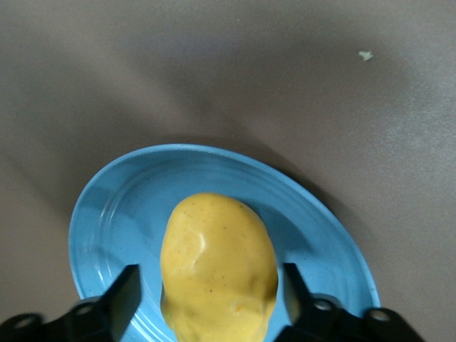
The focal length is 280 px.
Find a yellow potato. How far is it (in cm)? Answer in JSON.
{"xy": [217, 259], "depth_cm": 12.3}
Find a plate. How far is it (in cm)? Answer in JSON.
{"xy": [125, 204], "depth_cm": 18.1}
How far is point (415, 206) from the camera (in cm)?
13.4
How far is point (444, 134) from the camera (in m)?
0.122
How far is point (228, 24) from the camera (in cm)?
13.7
